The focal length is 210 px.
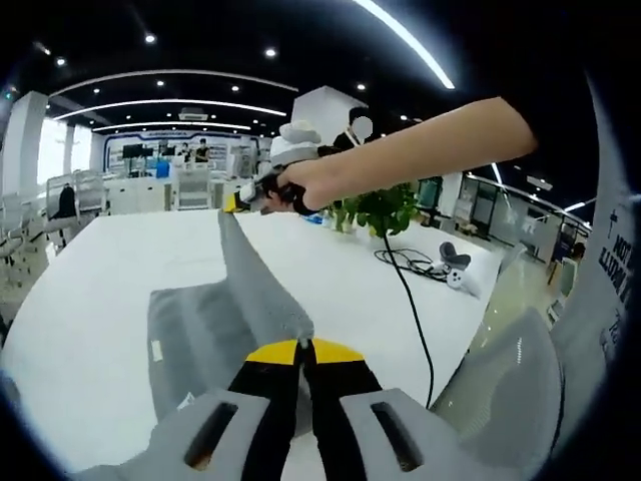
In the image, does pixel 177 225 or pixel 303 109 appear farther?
pixel 303 109

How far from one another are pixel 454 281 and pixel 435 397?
1.586ft

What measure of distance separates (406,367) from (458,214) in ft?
22.448

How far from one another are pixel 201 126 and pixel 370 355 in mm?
6618

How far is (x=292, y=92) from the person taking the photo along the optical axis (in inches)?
148.45

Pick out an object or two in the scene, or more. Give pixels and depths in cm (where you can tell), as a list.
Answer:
- grey towel [215,321]: 32.4 cm
- white table [90,301]

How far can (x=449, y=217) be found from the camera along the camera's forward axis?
3.023m

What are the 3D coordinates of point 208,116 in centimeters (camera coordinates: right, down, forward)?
(-302.3, -365.7, 476.6)

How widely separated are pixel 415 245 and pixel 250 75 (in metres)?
4.138

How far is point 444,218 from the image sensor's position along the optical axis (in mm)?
2817

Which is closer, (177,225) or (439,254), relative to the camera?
(177,225)

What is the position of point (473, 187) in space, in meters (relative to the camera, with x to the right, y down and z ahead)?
(4.893, -1.711, 4.978)

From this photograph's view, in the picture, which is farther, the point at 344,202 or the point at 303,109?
the point at 303,109

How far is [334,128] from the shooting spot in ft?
10.610

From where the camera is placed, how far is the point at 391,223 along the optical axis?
76.7 centimetres

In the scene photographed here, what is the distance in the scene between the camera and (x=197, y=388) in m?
0.193

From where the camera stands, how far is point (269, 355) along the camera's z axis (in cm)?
8.8

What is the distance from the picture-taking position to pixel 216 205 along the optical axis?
104.38 inches
